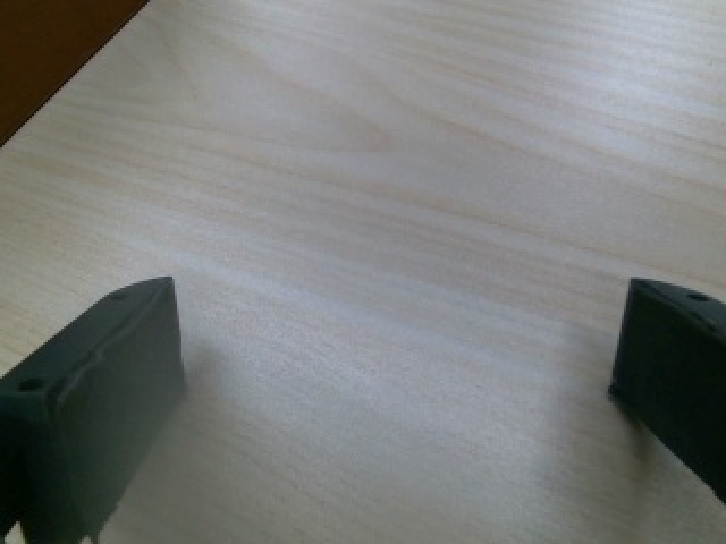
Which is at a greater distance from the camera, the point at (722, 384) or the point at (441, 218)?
Farther: the point at (441, 218)
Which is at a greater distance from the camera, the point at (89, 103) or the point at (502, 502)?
Farther: the point at (89, 103)
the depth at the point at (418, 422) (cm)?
The camera is 9.4cm from the point at (418, 422).
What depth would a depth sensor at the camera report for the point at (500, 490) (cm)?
Depth: 8.9cm.
